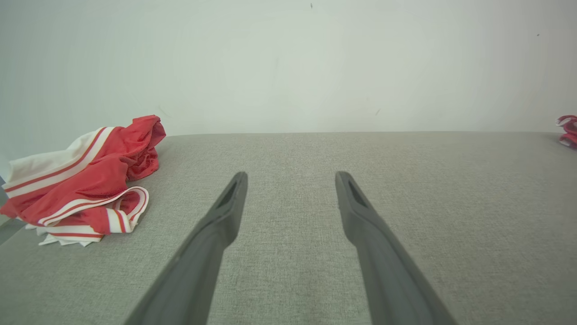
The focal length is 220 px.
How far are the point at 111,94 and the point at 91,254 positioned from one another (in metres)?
0.530

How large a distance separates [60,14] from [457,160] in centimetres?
89.0

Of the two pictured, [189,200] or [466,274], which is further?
[189,200]

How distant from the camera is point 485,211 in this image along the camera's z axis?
0.796 ft

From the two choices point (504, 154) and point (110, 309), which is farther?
point (504, 154)

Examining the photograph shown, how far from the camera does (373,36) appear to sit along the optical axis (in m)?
0.506

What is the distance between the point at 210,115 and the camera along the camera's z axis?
23.51 inches

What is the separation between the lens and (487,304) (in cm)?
17.0

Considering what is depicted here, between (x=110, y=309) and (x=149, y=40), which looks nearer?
(x=110, y=309)

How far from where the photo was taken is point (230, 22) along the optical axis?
1.613 feet

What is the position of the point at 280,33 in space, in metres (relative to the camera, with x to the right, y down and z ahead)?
(-0.021, -0.324, 0.503)

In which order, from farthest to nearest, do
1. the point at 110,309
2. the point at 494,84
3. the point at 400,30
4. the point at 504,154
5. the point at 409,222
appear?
the point at 494,84, the point at 400,30, the point at 504,154, the point at 409,222, the point at 110,309

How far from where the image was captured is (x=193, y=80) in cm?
55.3

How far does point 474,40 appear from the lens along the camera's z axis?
50.5 centimetres

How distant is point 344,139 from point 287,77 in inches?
9.68

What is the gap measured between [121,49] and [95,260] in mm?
539

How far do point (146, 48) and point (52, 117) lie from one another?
1.218ft

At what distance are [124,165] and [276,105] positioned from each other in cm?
39.3

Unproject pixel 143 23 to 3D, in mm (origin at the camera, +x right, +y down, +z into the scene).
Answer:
(-343, -346, 489)

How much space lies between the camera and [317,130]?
619 millimetres

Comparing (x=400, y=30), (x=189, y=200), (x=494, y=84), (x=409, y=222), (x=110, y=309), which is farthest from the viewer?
(x=494, y=84)

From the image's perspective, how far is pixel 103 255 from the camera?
0.218m

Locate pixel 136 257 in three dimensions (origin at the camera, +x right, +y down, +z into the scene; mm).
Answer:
(-154, 86, 214)
